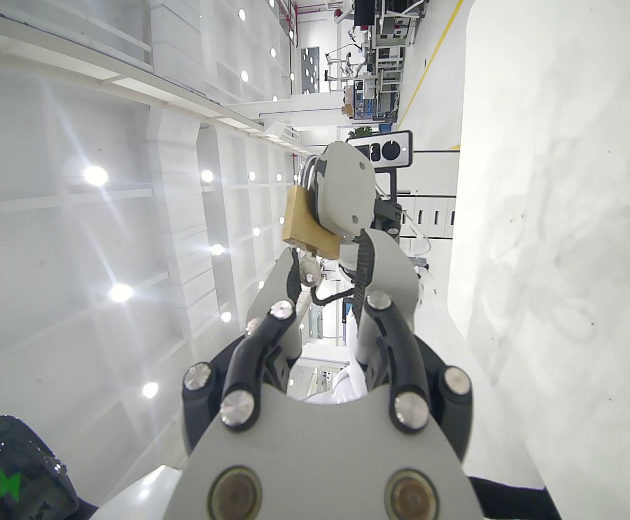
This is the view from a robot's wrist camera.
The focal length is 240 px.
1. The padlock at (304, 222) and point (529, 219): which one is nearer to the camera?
padlock at (304, 222)
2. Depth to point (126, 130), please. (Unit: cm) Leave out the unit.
281.3
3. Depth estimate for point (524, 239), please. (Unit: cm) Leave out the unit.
27.4
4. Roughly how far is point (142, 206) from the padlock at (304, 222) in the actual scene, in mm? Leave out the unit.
3780
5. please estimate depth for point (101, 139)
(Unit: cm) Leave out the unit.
256.0
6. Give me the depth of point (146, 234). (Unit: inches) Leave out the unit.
122.5
